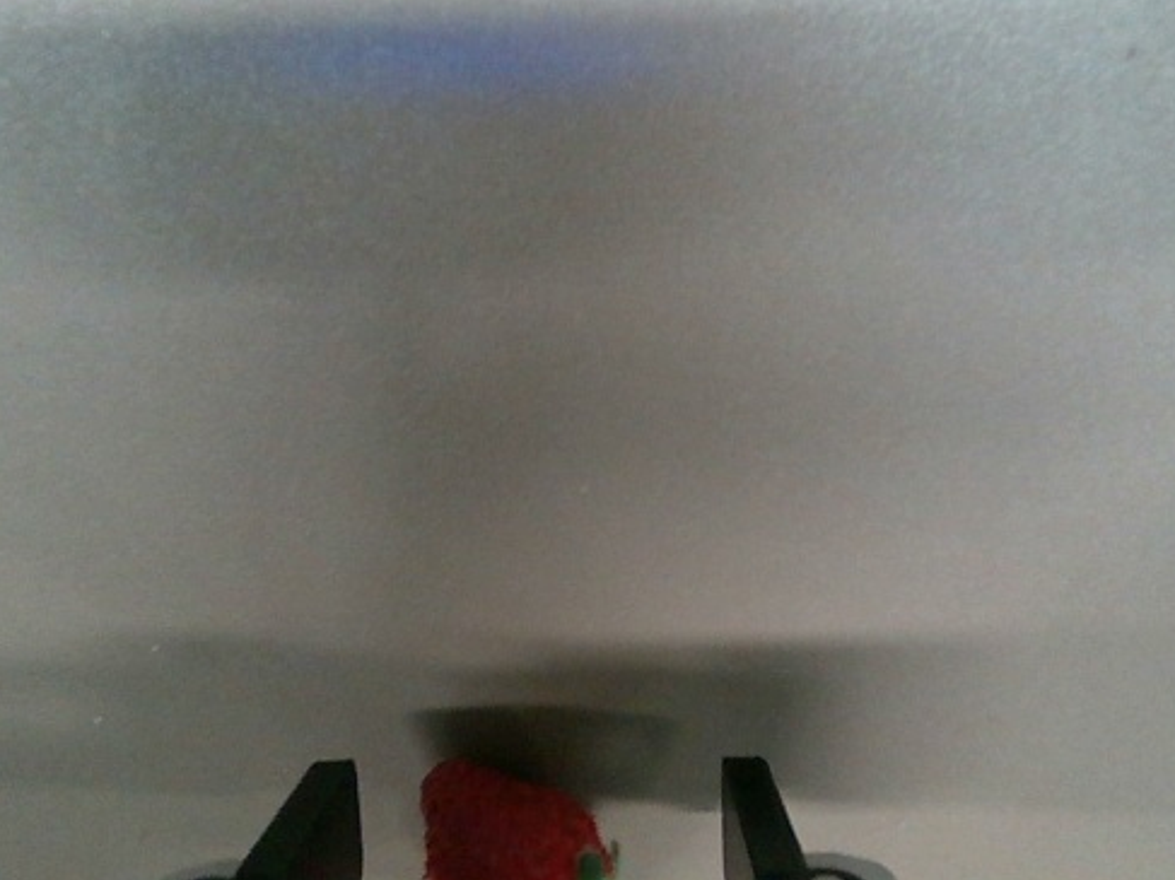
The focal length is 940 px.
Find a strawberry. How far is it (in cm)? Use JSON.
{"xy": [517, 861], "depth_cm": 15.0}
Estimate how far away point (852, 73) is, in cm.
11.3
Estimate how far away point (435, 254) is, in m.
0.13
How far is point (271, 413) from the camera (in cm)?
13.9
